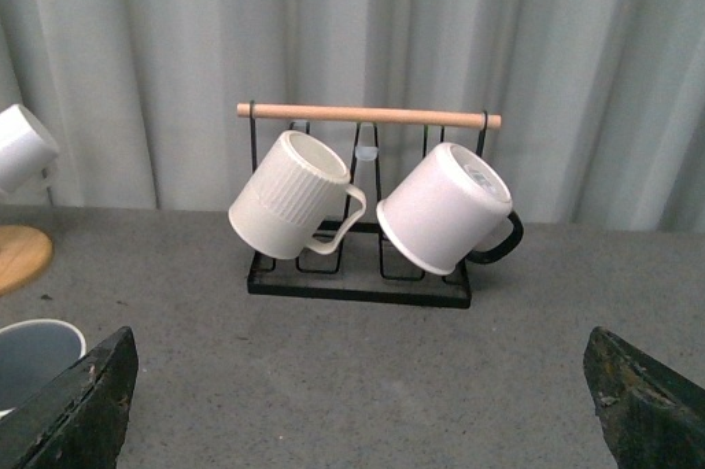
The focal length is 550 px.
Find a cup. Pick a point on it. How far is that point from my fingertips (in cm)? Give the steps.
Where the fingertips would meet: pixel (348, 341), depth ≈ 10.0 cm
Cup: pixel (299, 184), depth ≈ 47.5 cm
Forward = object depth - fingertip depth = 47.5 - 10.0 = 37.5 cm
Right of the fingertips ≈ -1.3 cm
Down from the fingertips ≈ -5.3 cm
Total distance = √(forward² + right² + down²) = √(37.5² + (-1.3)² + (-5.3)²) = 37.9 cm
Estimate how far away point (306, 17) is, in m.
0.60
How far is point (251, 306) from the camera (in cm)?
54.2
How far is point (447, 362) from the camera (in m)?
0.48
